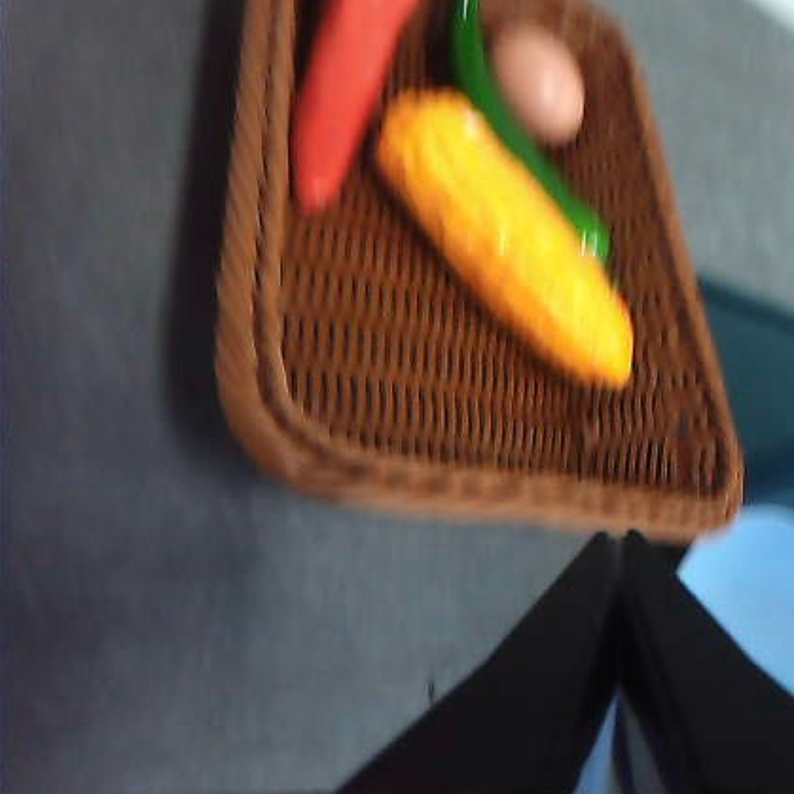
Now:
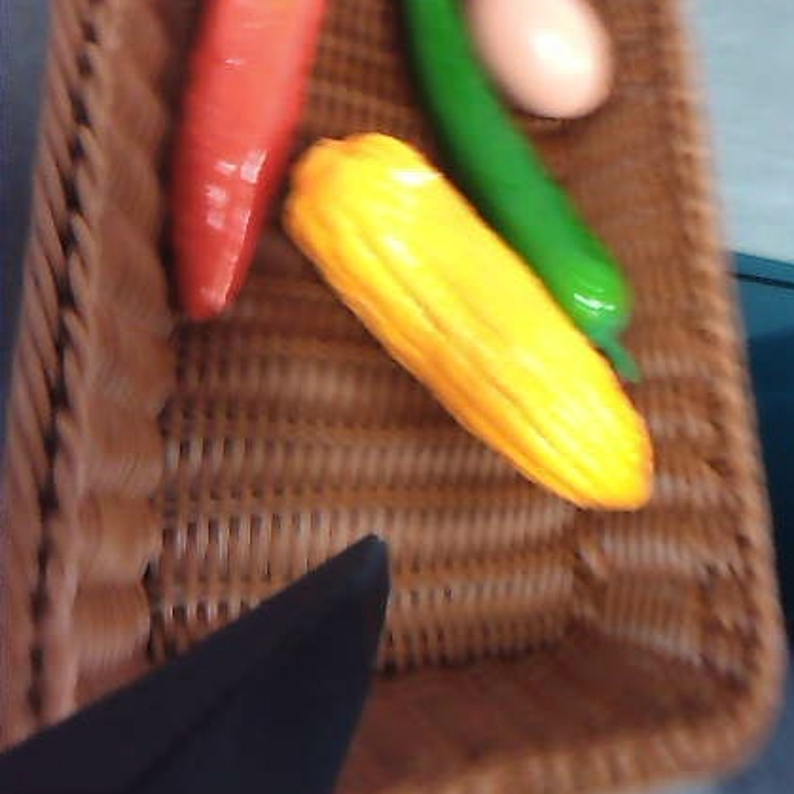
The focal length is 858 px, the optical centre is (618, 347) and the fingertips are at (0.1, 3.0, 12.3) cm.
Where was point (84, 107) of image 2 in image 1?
[270, 60]
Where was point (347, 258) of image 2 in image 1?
[423, 171]
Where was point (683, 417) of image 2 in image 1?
[655, 322]
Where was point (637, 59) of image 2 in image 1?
[610, 102]
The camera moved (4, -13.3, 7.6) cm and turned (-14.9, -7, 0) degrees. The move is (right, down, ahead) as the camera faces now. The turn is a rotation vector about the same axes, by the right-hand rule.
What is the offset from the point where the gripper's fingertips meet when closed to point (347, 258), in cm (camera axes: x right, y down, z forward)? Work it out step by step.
In image 1: (423, 171)
Lens distortion: small
Without the rotation = (423, 171) rotated by (14.9, 7, 0) degrees = (518, -74)
Disparity in y = -74 - 258 = -332 px
Pixels from centre = -74 - 347 = -421 px
Depth = (focal length * move down - pixels from centre * move ahead) / disparity = (858 * (-13.3) - (-421) * 7.6) / (-332) = (-11411.4 - (-3199.6)) / (-332) = -8211.8 / (-332) = 24.7 cm
Right of the camera = (x - centre x) * depth / focal length = (347 - 618) * 24.7 / 858 = -7.8 cm
Down from the camera = (y - centre y) * depth / focal length = (258 - 347) * 24.7 / 858 = -2.6 cm
From the fingertips = (right, down, depth) - fingertips = (-7.8, -2.6, 24.7) - (0.1, 3.0, 12.3) = (-7.9, -5.6, 12.4) cm
Between the fingers? no
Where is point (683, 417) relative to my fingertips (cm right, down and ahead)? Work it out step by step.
In image 1: (655, 322)
Lens distortion: small
Without the rotation = (655, 322) rotated by (14.9, 7, 0) degrees = (766, 90)
Disparity in y = 90 - 417 = -327 px
Pixels from centre = 90 - 347 = -257 px
Depth = (focal length * move down - pixels from centre * move ahead) / disparity = (858 * (-13.3) - (-257) * 7.6) / (-327) = (-11411.4 - (-1953.2)) / (-327) = -9458.2 / (-327) = 28.9 cm
Right of the camera = (x - centre x) * depth / focal length = (683 - 618) * 28.9 / 858 = 2.2 cm
Down from the camera = (y - centre y) * depth / focal length = (417 - 347) * 28.9 / 858 = 2.4 cm
From the fingertips = (right, down, depth) - fingertips = (2.2, 2.4, 28.9) - (0.1, 3.0, 12.3) = (2.1, -0.6, 16.6) cm
Between the fingers? no
